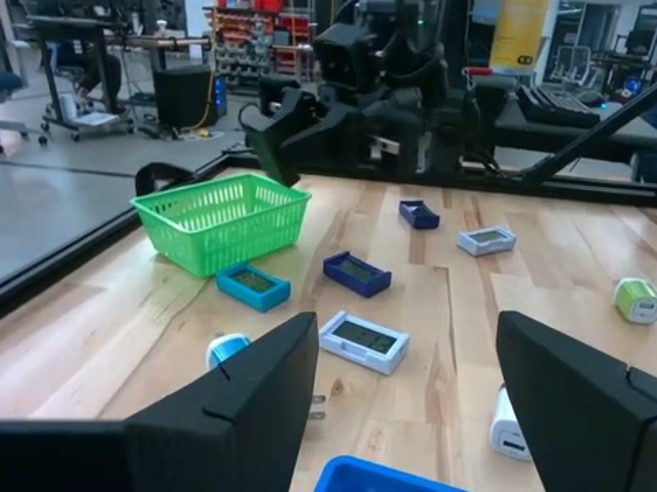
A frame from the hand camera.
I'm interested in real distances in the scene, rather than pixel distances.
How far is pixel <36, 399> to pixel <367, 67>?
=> 35.0 centimetres or so.
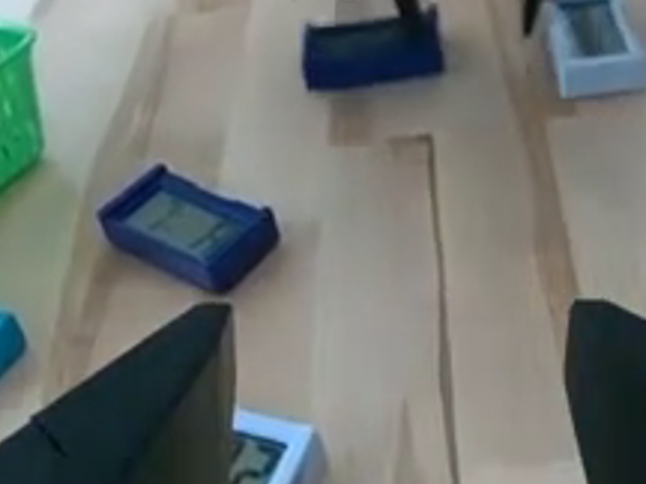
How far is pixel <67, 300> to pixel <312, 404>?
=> 11.1 centimetres or so.
